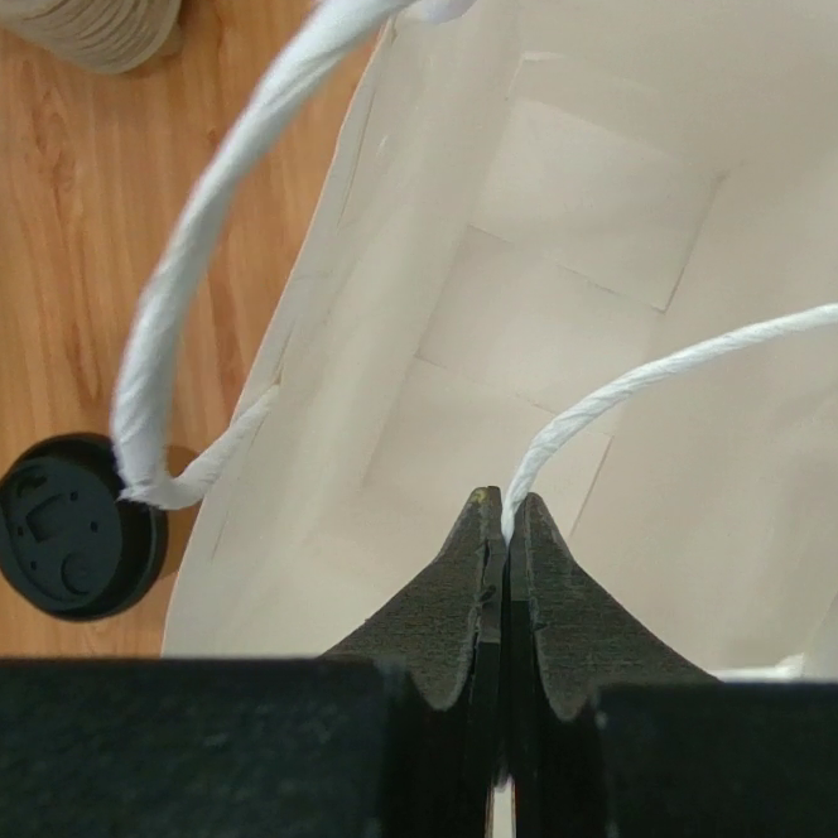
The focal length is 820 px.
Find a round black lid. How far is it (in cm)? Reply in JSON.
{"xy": [78, 539], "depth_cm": 36.7}
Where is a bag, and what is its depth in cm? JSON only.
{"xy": [544, 129], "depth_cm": 33.9}
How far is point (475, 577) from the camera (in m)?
0.101
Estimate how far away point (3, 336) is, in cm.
49.3
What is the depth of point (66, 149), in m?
0.480
